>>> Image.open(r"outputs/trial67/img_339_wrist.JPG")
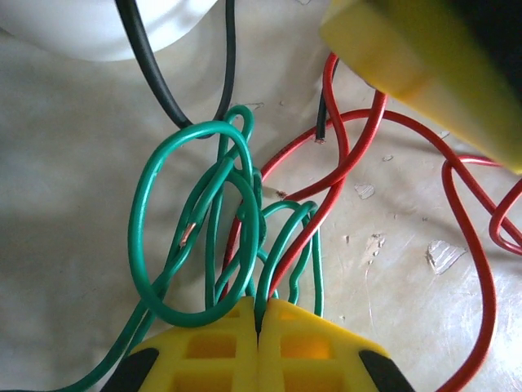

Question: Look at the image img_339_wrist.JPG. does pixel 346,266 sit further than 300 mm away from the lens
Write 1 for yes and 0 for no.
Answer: 0

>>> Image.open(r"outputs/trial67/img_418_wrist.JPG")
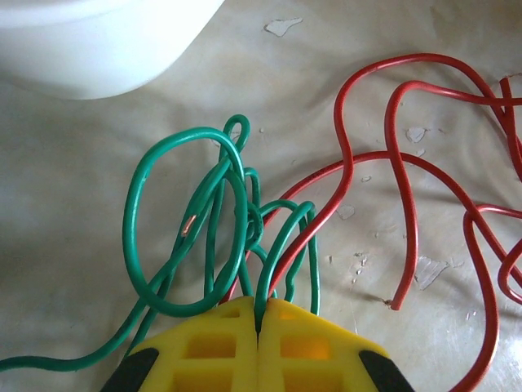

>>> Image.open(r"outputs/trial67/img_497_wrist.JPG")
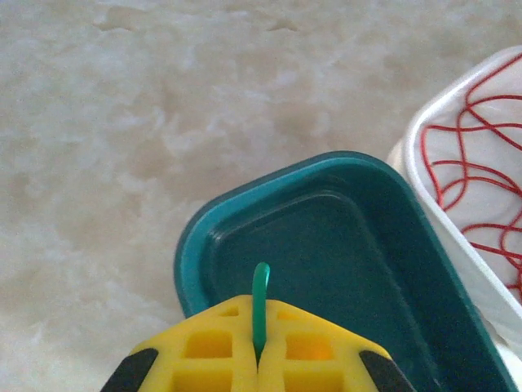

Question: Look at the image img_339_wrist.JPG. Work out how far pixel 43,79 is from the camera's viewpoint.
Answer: 102 mm

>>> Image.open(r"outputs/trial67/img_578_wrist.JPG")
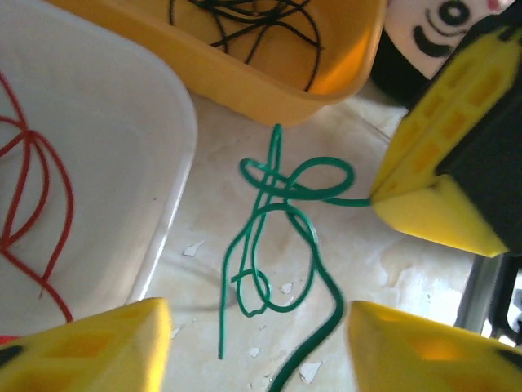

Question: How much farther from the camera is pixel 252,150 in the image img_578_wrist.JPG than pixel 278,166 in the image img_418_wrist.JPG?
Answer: 121 mm

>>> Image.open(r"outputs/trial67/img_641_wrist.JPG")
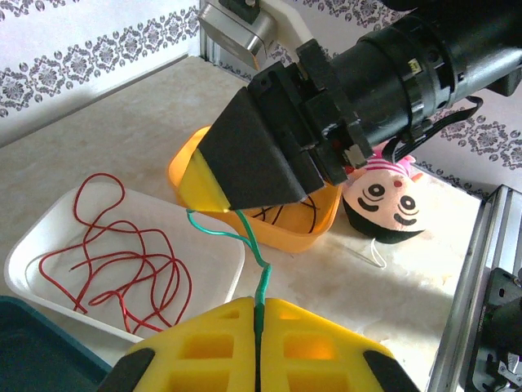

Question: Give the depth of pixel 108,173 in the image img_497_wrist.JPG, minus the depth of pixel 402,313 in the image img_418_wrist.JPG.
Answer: 145 mm

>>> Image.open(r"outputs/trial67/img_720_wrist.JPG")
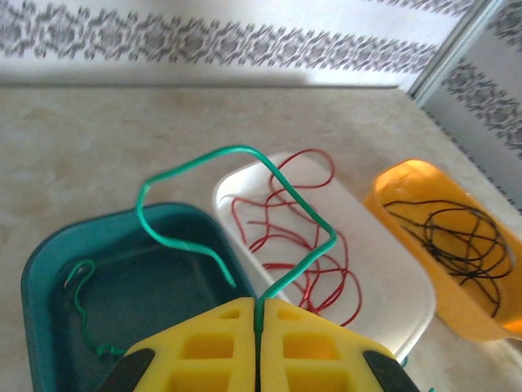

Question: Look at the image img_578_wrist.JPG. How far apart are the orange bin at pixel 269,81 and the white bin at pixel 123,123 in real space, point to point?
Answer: 99 mm

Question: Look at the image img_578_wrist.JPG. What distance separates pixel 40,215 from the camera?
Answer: 186 mm

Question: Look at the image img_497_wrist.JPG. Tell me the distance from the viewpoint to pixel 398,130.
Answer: 288 mm

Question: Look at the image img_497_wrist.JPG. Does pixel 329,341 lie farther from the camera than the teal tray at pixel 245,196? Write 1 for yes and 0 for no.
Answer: 0

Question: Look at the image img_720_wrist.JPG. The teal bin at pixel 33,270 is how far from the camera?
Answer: 240 mm

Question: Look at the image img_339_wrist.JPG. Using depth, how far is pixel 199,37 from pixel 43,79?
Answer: 53 mm

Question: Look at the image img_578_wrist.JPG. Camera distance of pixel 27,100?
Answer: 196 mm

